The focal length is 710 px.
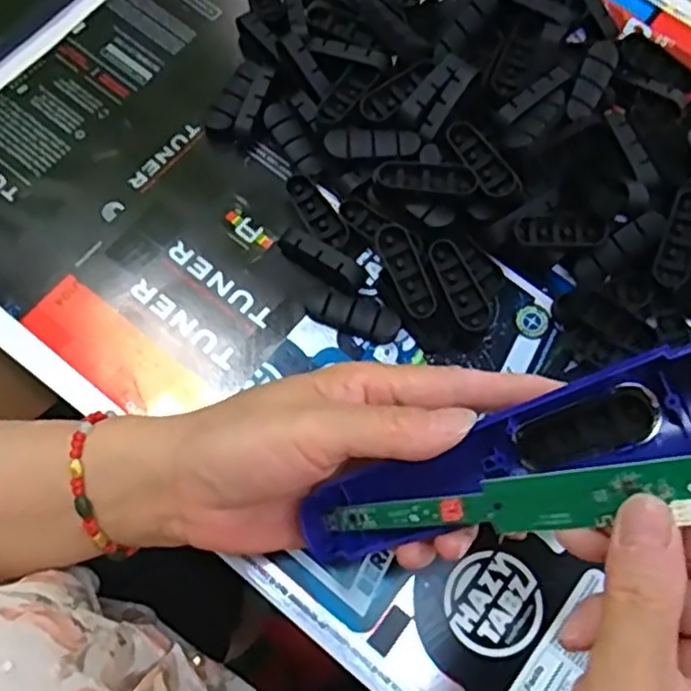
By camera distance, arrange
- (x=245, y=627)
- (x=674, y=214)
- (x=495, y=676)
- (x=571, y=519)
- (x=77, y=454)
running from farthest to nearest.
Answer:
(x=245, y=627) → (x=674, y=214) → (x=495, y=676) → (x=77, y=454) → (x=571, y=519)

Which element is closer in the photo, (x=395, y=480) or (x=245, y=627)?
(x=395, y=480)

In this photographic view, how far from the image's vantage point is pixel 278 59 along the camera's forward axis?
38.4cm

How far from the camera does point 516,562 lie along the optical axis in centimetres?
31.6

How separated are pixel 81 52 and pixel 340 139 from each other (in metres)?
0.166

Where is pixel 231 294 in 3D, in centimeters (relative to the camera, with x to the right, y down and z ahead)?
(-5.7, -2.6, 35.6)

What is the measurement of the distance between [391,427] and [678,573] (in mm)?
99

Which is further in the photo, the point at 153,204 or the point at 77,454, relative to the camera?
the point at 153,204

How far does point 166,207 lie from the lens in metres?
0.374

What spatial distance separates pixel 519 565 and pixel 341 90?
0.252 meters

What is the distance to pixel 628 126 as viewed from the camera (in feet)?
1.178

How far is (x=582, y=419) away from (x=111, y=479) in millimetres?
177

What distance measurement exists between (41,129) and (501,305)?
0.265 metres

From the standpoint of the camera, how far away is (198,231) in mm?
367

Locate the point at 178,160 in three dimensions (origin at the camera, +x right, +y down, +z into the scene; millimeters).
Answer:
(-91, -100, 384)

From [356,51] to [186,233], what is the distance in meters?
0.134

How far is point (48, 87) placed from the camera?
1.290ft

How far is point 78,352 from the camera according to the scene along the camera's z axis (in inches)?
13.58

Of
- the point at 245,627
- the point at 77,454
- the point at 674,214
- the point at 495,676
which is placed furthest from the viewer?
the point at 245,627

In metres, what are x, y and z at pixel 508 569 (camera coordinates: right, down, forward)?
(0.073, 0.100, 0.315)

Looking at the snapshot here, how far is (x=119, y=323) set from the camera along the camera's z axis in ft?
1.155

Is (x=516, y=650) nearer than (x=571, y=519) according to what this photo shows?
No

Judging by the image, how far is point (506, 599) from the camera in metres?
0.311
